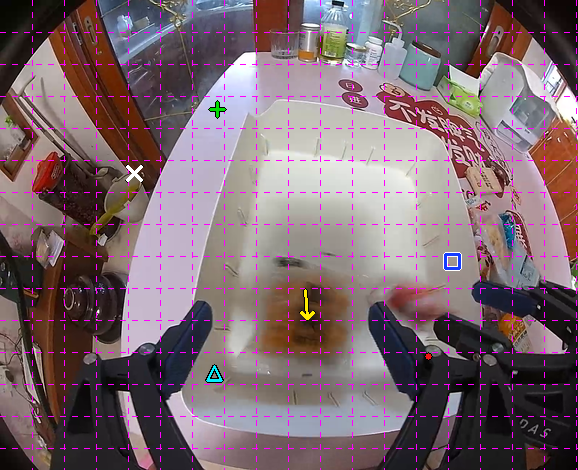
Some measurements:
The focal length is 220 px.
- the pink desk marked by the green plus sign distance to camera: 34.2 cm
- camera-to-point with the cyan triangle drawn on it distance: 16.8 cm
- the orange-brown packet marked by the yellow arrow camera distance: 17.7 cm
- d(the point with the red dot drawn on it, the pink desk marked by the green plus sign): 44.4 cm
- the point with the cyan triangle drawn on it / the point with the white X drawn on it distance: 121.9 cm
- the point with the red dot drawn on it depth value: 6.4 cm
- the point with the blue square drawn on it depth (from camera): 18.9 cm
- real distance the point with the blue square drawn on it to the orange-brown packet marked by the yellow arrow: 16.6 cm
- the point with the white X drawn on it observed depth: 96.2 cm
